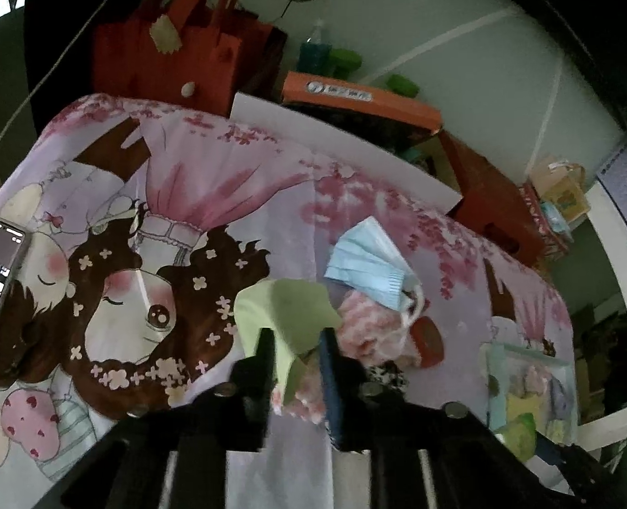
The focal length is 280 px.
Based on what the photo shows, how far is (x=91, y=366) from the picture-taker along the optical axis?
0.489ft

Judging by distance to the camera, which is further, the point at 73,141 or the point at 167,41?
the point at 167,41

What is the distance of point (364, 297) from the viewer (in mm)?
236

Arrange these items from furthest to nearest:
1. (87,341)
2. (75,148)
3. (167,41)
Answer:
1. (167,41)
2. (75,148)
3. (87,341)

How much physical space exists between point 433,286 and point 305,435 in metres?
0.239

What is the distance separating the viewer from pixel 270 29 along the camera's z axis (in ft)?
1.158

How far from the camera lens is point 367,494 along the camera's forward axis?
17.0cm

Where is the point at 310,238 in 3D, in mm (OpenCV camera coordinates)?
(-3, -17, 294)

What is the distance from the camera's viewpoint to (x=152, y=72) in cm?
32.5

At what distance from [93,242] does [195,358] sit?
0.449 feet

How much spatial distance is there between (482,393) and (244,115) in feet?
1.646

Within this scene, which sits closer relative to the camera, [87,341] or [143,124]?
[87,341]

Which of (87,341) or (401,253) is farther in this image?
(401,253)

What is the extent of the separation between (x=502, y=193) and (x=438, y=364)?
0.506m

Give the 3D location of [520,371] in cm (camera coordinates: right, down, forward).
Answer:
(32.1, 17.3, 31.8)

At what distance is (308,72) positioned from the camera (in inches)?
20.72

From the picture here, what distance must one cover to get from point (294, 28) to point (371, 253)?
0.552 m

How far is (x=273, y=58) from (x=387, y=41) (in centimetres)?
26.2

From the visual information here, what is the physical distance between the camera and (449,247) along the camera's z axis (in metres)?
0.397

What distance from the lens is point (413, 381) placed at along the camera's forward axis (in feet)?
0.818

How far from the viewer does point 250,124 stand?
0.380 meters

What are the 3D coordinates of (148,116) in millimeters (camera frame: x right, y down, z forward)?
(-221, -192, 303)

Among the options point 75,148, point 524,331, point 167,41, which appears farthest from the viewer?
point 524,331
